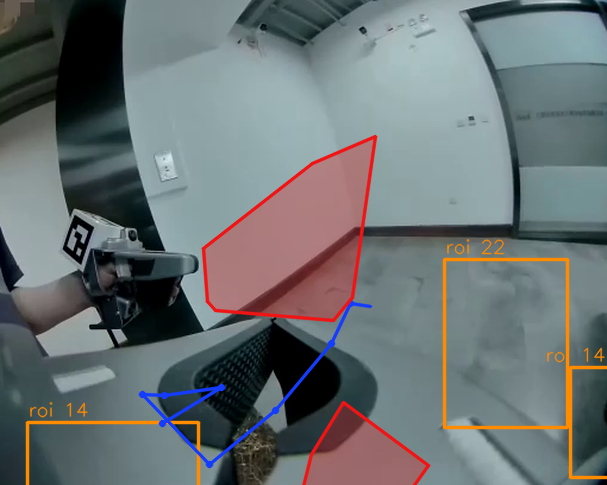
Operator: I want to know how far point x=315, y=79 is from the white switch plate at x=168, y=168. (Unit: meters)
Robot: 2.66
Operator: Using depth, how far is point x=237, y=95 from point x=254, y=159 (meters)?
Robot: 0.70
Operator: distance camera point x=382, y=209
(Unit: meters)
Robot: 2.52
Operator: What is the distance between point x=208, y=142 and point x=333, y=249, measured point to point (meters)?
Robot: 1.97
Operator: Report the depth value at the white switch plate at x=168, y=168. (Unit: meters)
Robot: 1.04
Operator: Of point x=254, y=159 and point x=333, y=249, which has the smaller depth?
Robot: point x=254, y=159
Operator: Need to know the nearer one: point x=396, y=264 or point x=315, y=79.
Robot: point x=396, y=264
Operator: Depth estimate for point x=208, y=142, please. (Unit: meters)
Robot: 1.24
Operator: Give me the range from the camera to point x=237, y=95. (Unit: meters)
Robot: 1.37
